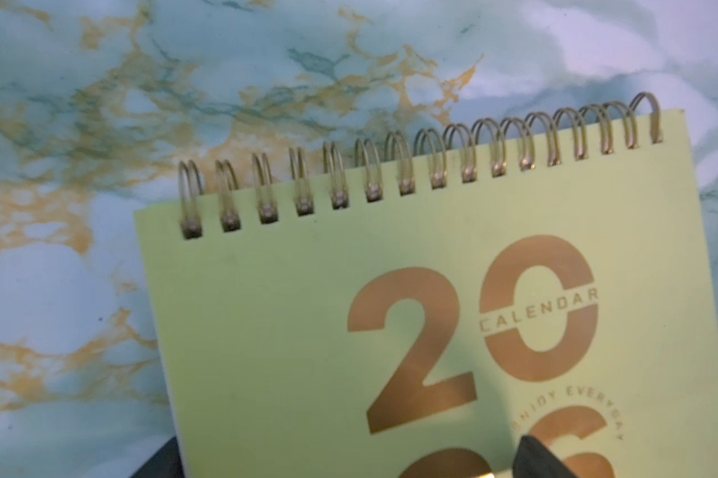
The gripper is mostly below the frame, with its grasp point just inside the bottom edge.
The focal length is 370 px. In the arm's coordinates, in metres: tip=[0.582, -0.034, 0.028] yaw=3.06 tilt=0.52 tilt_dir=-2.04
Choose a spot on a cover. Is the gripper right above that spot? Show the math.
Cover: at (430, 277)
Where the gripper would land: (346, 456)
Gap right in the picture ≈ 0.023 m
Gap up in the picture ≈ 0.042 m
Picture right, in the arm's axes = (cos(yaw), sin(yaw)) = (cos(3.06), sin(3.06)) = (-0.997, 0.082)
Picture up, in the arm's axes = (-sin(yaw), cos(yaw)) = (-0.082, -0.997)
Move = gap right × picture right + gap up × picture up = 0.023 × (-0.997, 0.082) + 0.042 × (-0.082, -0.997) = (-0.026, -0.040) m
Target = tip + move = (0.582, -0.034) + (-0.026, -0.040) = (0.556, -0.074) m
Length of the move = √((-0.026)² + (-0.040)²) = 0.048 m
Lined up (within 0.02 m)? 0.048 ≥ 0.02, so no
